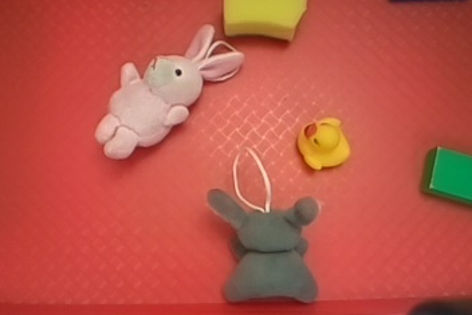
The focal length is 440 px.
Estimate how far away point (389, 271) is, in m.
0.29
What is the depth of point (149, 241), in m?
0.29
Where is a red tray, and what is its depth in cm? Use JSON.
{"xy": [31, 236], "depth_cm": 29.5}
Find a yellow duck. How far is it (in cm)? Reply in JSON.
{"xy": [322, 144], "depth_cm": 27.7}
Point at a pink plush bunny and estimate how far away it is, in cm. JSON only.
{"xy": [157, 101], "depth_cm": 27.2}
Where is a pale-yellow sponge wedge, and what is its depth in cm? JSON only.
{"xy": [266, 4], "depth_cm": 28.1}
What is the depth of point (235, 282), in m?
0.27
